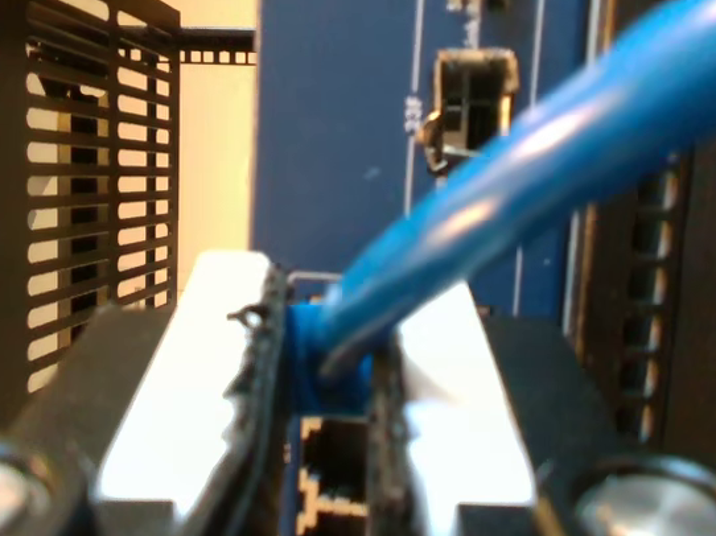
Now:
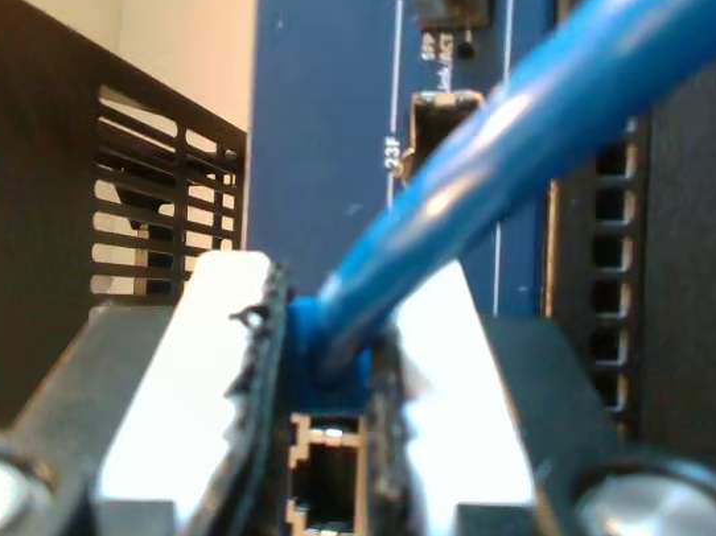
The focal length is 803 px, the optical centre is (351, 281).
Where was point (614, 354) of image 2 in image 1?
[645, 340]
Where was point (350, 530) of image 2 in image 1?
[362, 499]
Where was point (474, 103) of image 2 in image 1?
[504, 62]
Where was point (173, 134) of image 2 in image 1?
[104, 16]
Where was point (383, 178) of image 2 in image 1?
[403, 143]
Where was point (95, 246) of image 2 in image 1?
[28, 144]
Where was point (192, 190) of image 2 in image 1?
[122, 77]
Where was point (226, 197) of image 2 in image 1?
[160, 83]
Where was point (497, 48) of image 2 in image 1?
[529, 1]
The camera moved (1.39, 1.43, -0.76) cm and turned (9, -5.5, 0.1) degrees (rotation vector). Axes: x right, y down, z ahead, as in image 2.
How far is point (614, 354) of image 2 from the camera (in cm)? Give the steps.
In image 1: (645, 340)
Lens distortion: small
Corrected for the turn = (645, 340) rotated by (-9, 5.5, -0.1) degrees = (745, 474)
Shift in x = 745 - 614 = 131 px
Pixels from centre = 745 - 351 = 394 px
Depth = (focal length × move right - pixels from centre × move ahead) / shift = (803 × 1.39 - 394 × (-0.76)) / 131 = (1116.17 - (-299.44)) / 131 = 1415.61 / 131 = 10.8 cm
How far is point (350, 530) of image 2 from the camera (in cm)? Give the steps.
In image 1: (362, 499)
Lens distortion: small
Corrected for the turn = (362, 499) rotated by (-9, 5.5, -0.1) degrees = (443, 644)
Shift in y = 644 - 530 = 114 px
Pixels from centre = 644 - 281 = 363 px
Depth = (focal length × move down - pixels from centre × move ahead) / shift = (803 × 1.43 - 363 × (-0.76)) / 114 = (1148.29 - (-275.88)) / 114 = 1424.17 / 114 = 12.5 cm
